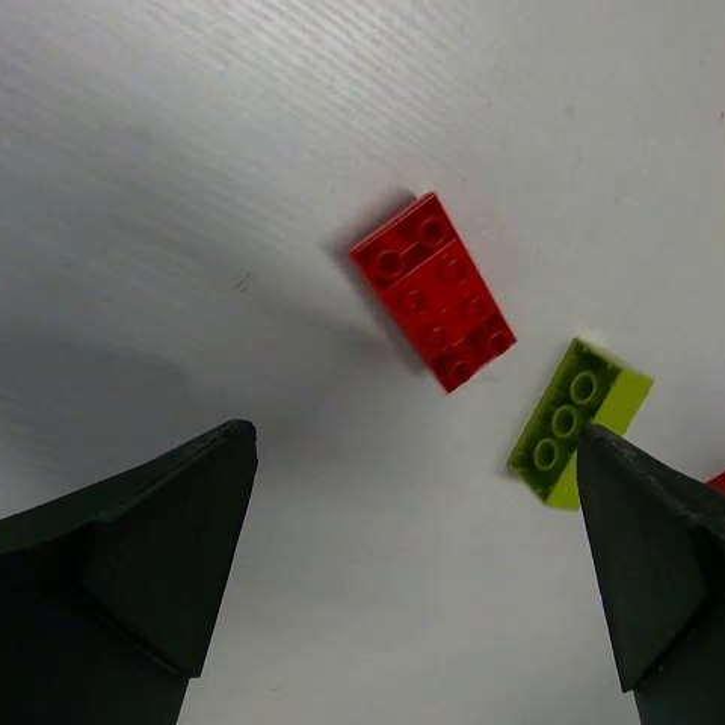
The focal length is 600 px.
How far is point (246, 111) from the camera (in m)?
0.16
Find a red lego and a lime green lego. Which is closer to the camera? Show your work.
Red lego: pixel (417, 265), depth: about 18.3 cm
Lime green lego: pixel (591, 388), depth: about 24.3 cm
Depths: 18.3 < 24.3
Closer to the camera: red lego
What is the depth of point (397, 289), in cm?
18.4
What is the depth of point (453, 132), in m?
0.19
